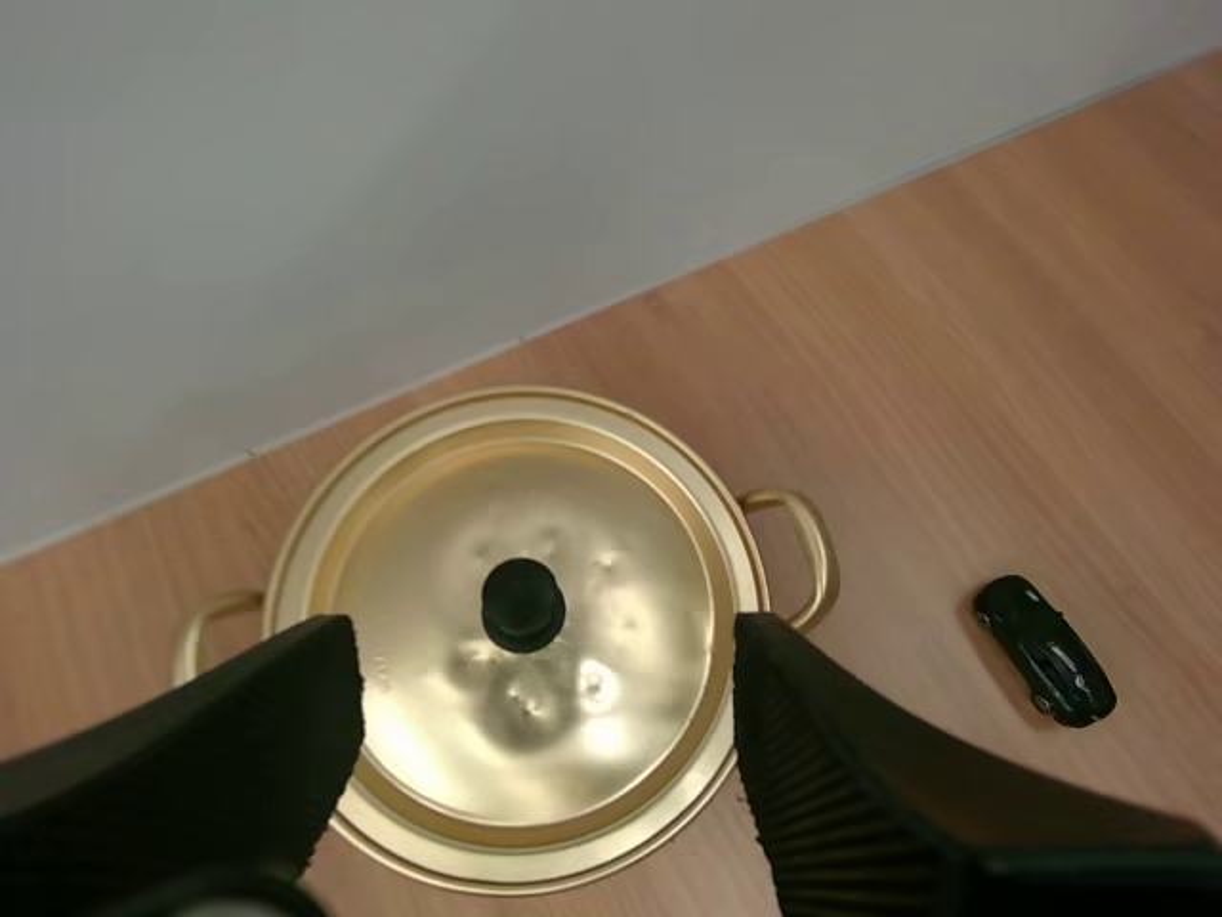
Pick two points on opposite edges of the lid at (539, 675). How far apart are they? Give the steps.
Actual size ≈ 16.7 cm
Opposite edges: (440, 404), (612, 872)
Size in pixels = √((612 − 440)² + (872 − 404)²) = 499 px
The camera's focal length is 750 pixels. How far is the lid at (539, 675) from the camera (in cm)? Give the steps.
Depth = focal length × actual size / size in pixels = 750 × 16.7 / 499 = 25.1 cm
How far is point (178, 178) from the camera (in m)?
0.203
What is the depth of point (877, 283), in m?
0.409
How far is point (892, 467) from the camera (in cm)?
36.5
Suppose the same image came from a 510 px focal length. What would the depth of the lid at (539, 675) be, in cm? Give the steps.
Depth = focal length × actual size / size in pixels = 510 × 16.7 / 499 = 17.1 cm
